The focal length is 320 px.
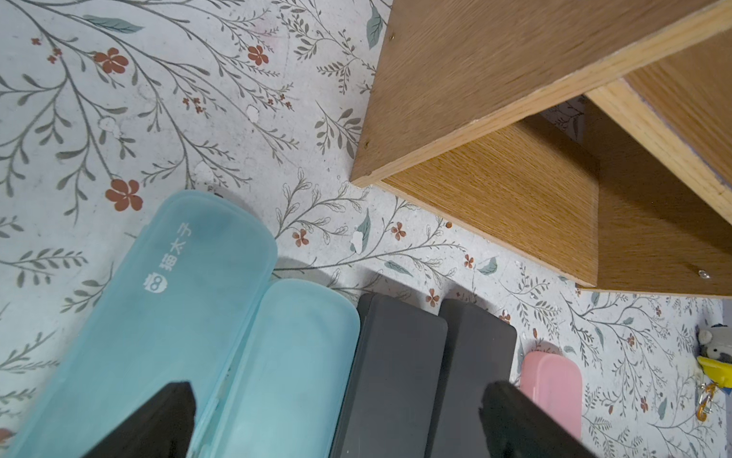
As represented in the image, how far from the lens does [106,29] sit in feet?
0.59

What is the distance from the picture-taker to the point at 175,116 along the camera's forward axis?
19.4 cm

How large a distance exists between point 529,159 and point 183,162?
1.060 feet

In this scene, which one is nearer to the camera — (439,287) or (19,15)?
(19,15)

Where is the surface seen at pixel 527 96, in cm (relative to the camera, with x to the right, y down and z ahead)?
(6.3, -4.9, 12.9)

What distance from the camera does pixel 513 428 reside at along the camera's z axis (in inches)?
3.36

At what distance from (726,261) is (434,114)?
12.39 inches

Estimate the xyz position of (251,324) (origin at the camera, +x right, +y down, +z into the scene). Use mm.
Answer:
(-72, 55, 199)

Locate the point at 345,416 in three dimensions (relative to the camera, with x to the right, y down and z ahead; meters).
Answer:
(-0.015, 0.115, 0.216)

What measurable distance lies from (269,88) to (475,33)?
0.464 feet

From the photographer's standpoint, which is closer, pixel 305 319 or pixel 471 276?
pixel 305 319

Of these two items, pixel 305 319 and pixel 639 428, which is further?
pixel 639 428

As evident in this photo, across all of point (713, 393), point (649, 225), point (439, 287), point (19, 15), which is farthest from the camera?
point (713, 393)

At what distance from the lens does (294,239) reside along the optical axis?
0.749ft

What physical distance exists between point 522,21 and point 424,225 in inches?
6.70

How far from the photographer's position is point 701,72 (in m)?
0.15

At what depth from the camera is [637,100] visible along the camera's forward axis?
11.9 cm

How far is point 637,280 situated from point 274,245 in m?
0.37

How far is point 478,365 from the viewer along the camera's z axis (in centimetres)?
27.0

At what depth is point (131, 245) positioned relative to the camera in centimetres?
16.9

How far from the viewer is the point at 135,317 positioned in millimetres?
166

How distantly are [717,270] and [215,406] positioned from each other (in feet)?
1.39

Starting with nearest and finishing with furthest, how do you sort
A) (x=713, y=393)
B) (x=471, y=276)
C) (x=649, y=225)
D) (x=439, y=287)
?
(x=439, y=287) < (x=471, y=276) < (x=649, y=225) < (x=713, y=393)
